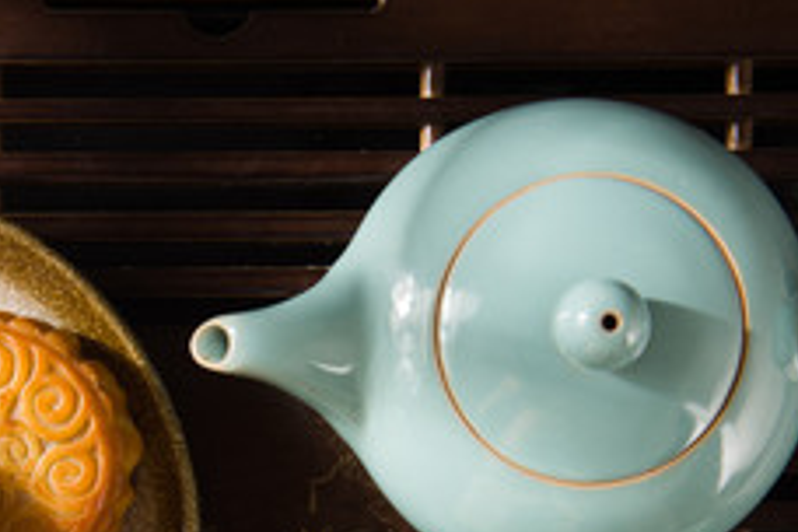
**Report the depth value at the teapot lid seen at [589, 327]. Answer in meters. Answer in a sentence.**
In this image, the depth of the teapot lid seen at [589, 327] is roughly 0.426 m.

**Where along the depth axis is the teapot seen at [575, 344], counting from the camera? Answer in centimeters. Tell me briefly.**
The teapot seen at [575, 344] sits 42.9 cm from the camera.

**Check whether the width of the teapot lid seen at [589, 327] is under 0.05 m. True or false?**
false

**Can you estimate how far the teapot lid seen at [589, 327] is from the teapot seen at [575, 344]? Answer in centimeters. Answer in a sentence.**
Between the teapot seen at [575, 344] and the teapot lid seen at [589, 327], the distance is 0.5 cm.

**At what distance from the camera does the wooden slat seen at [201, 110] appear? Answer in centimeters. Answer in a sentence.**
The camera sees the wooden slat seen at [201, 110] at a depth of 54.1 cm.

